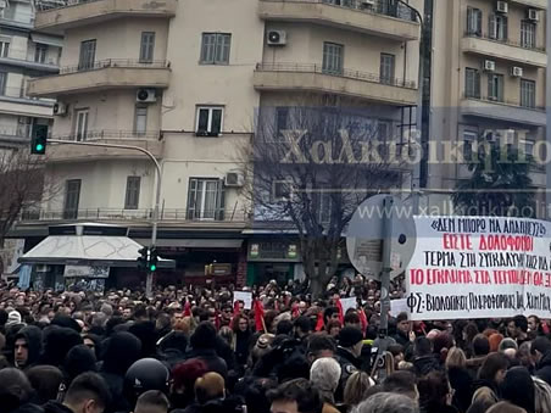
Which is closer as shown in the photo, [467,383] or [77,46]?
[467,383]

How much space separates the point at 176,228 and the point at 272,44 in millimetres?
9948

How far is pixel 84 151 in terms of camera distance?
43.2m

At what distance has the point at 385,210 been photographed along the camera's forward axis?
10176mm

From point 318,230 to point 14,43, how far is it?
129 feet

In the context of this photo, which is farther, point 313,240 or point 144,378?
point 313,240

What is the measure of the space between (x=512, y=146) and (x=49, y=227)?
78.2 feet

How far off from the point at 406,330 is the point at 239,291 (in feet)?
32.6

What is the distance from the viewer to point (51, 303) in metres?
18.8

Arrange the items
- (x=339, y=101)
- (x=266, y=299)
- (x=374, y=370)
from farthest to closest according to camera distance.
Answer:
(x=339, y=101) > (x=266, y=299) > (x=374, y=370)

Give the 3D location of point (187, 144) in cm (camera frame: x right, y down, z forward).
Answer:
(-410, -299, 4158)

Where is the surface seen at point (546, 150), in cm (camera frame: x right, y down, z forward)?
(1548, -317, 4728)

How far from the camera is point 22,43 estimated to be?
6443 centimetres

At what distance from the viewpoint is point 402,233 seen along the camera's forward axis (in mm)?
10956

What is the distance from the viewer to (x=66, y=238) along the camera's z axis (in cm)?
3611

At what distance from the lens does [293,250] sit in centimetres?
3911

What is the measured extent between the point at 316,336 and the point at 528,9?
145ft

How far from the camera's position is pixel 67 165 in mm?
44706

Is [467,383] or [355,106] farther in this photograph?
[355,106]

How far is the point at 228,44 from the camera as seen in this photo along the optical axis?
42.0 m

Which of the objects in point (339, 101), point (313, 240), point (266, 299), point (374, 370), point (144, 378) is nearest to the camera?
point (144, 378)

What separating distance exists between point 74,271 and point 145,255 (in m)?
4.85

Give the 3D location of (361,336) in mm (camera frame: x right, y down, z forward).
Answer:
(1111, 1656, 10956)
